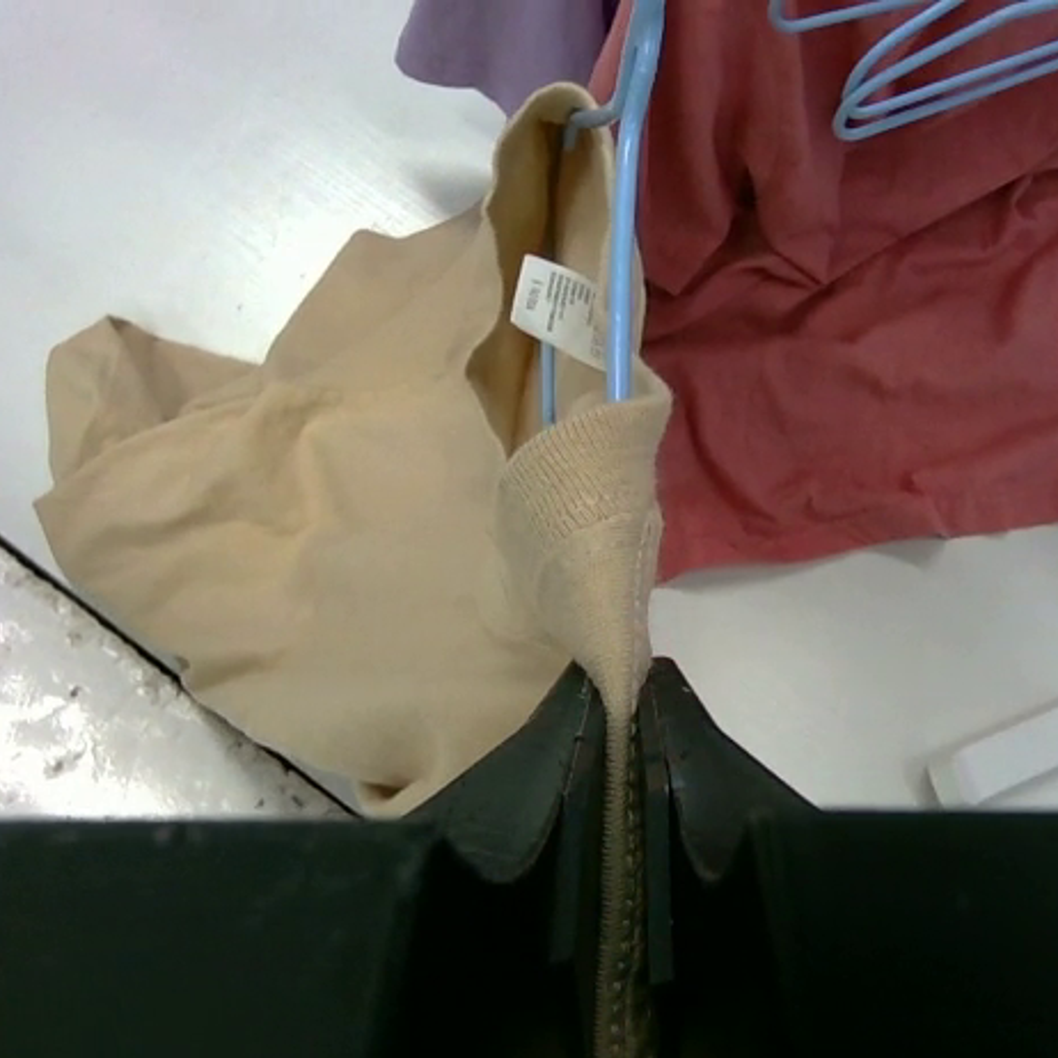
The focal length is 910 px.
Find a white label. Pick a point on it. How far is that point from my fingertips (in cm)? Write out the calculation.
Where the fingertips would meet: at (621, 672), depth ≈ 14.9 cm
White label: at (555, 298), depth ≈ 19.0 cm
Ahead = object depth − fingertip depth = 19.0 − 14.9 = 4.1 cm
Right of the fingertips ≈ -1.4 cm
Down from the fingertips ≈ -7.3 cm
Distance = √(ahead² + right² + down²) = √(4.1² + (-1.4)² + (-7.3)²) = 8.5 cm
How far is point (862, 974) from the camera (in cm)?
3.4
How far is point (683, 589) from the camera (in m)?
0.500
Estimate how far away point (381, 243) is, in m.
0.500
